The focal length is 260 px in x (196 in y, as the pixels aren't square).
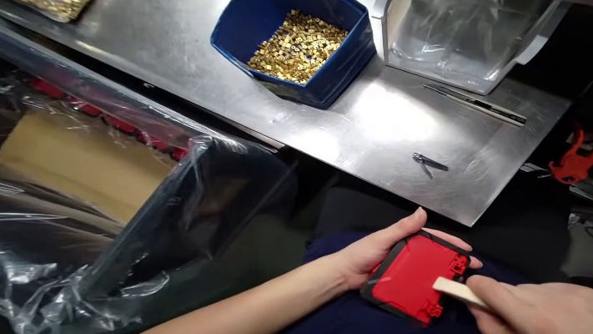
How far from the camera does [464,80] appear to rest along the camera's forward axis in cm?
33.8

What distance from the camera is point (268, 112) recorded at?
1.491 ft

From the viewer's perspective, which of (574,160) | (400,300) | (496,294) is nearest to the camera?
(496,294)

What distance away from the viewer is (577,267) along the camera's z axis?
65.7 centimetres

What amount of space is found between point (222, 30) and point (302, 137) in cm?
18.6

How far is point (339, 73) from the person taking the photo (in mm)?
365

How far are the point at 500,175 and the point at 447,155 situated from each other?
0.088m

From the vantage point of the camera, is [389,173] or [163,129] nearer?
[389,173]

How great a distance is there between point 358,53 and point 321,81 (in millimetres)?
80

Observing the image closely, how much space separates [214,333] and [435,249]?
0.738 ft

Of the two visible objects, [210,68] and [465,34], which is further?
[210,68]

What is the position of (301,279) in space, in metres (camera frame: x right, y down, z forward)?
(0.003, 0.152, 0.273)

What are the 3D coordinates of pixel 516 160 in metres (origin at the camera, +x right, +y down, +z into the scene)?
(0.306, -0.017, 0.308)

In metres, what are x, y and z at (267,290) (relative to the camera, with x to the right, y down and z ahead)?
(-0.030, 0.164, 0.280)

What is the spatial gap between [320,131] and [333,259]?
0.814 feet

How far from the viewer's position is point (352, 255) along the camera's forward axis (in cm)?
26.1

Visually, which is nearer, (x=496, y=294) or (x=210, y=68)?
(x=496, y=294)

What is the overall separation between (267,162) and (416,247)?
1.102 ft

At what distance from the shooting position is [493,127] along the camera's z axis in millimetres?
331

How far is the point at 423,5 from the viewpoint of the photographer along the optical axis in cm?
36.2

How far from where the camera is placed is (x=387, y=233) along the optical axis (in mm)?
243

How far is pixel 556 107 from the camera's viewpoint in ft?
0.972

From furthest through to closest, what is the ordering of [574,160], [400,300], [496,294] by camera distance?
1. [574,160]
2. [400,300]
3. [496,294]
